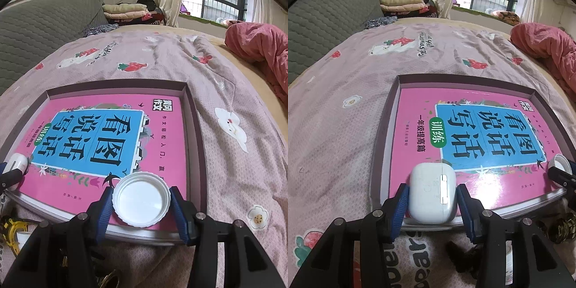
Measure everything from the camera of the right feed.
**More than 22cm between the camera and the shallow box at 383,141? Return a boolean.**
False

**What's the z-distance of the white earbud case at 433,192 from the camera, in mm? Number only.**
103

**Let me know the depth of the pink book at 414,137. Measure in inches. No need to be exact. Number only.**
7

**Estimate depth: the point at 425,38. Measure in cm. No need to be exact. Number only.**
39

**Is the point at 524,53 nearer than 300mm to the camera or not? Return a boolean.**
False

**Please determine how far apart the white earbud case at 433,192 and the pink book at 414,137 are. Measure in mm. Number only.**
84

